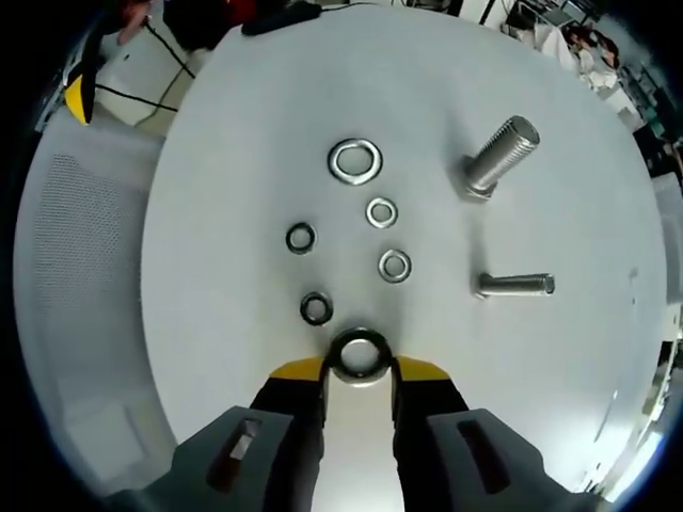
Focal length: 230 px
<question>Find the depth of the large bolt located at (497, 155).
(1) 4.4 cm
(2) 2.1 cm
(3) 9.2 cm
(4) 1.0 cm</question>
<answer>3</answer>
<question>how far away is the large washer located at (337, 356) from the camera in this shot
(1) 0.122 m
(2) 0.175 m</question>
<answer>1</answer>
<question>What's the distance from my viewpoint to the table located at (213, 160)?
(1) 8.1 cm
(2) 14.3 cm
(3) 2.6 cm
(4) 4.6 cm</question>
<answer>2</answer>
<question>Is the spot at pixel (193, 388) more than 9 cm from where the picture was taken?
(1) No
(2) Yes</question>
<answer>2</answer>
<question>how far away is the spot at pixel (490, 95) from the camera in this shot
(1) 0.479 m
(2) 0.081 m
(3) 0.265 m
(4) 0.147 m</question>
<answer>4</answer>
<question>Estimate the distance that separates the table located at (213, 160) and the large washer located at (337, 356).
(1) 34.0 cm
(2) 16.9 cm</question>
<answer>2</answer>
